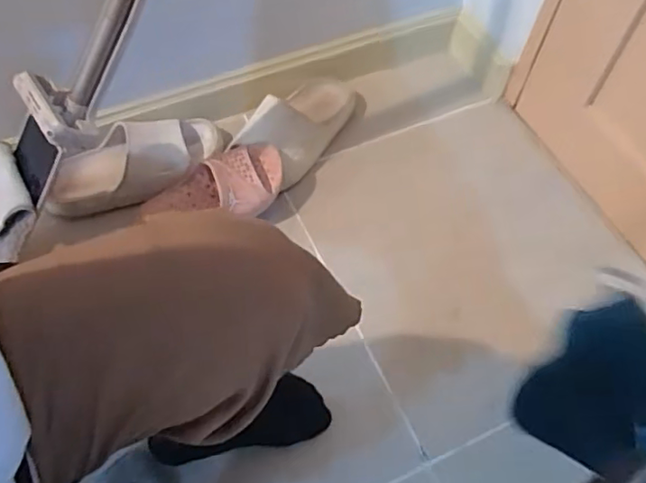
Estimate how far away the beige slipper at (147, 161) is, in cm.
89.8
